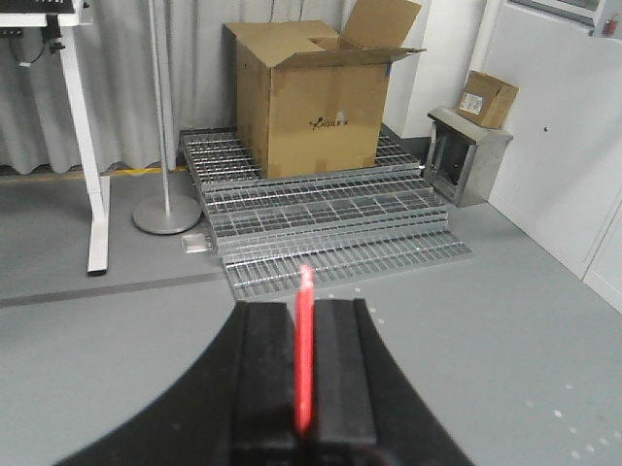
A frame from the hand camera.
What depth would a depth sensor at the camera report for the point at <383, 335>? Answer in metres. Leave out the unit. 1.51
What depth would a depth sensor at the camera report for the grey metal box @ <466, 154>? Answer in metres. Leave out the unit. 2.08
What depth would a depth sensor at the camera report for the point at <500, 60>? Answer in metres. Leave out the unit. 2.11
What depth would a depth sensor at the camera report for the red spoon @ <303, 354>? Answer in metres. Leave out the unit. 0.09
What depth would a depth sensor at the camera report for the point at <72, 20>? Answer in metres. Leave out the unit. 1.24
What depth would a depth sensor at the camera report for the point at <93, 411>? Answer in metres. Leave out the unit. 1.21
